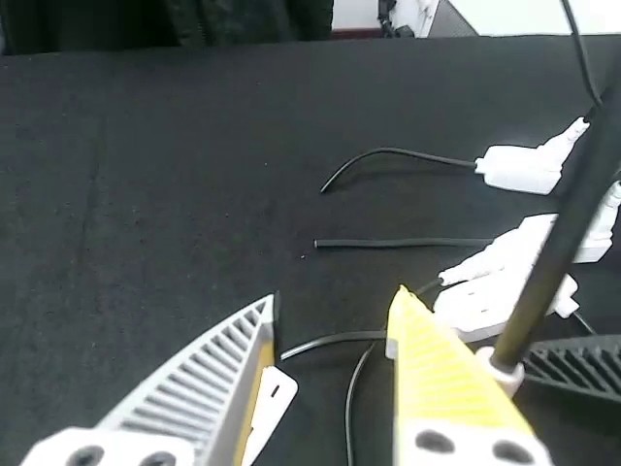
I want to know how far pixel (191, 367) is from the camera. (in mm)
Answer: 95 millimeters
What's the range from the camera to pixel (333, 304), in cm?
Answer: 27.4 centimeters
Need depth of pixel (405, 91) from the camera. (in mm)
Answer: 414 millimeters
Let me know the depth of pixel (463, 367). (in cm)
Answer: 9.3 centimeters
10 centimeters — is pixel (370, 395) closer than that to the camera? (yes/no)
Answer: no
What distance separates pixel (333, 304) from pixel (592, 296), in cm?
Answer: 17.0 centimeters
